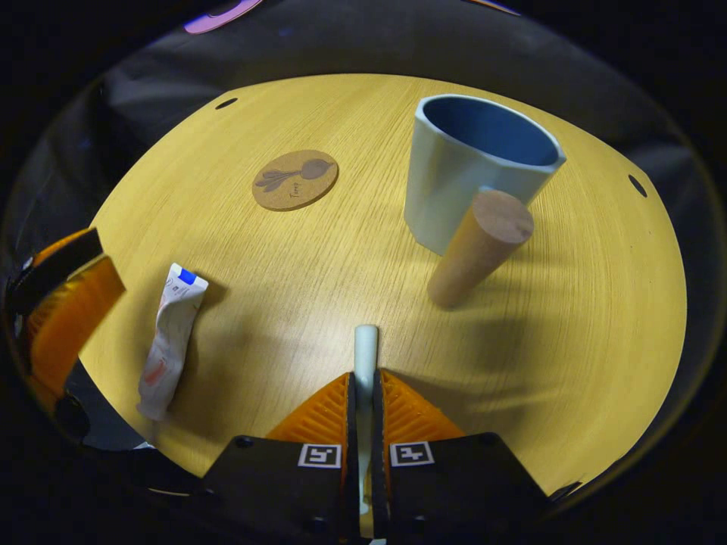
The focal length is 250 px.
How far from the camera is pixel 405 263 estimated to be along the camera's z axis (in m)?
0.166

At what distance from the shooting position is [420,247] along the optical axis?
0.169 m

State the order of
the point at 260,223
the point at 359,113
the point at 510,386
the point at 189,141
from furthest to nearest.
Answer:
the point at 189,141 > the point at 359,113 > the point at 260,223 > the point at 510,386

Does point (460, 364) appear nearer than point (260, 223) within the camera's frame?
Yes

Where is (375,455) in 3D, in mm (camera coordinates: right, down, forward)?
(4, 74, 63)

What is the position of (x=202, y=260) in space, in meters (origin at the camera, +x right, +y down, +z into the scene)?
(-0.144, -0.013, 0.183)

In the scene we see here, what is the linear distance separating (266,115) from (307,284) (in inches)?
12.54

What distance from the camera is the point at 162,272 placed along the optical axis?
0.184 meters

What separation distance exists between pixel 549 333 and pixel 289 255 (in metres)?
0.206

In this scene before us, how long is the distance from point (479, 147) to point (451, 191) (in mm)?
71

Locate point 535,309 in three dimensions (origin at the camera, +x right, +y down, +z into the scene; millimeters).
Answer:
(124, 30, 142)

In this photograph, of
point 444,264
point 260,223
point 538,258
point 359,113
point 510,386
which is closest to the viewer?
point 444,264

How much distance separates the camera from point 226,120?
0.291m

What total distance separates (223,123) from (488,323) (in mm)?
486

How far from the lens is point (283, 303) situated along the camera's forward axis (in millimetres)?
163

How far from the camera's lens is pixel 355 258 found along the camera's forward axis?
170 mm

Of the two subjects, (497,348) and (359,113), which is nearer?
(497,348)

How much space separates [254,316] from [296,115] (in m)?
0.298

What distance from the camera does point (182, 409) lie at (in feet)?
0.440

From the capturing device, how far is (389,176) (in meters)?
0.197

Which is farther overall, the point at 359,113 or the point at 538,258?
the point at 359,113

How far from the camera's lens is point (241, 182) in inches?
8.42
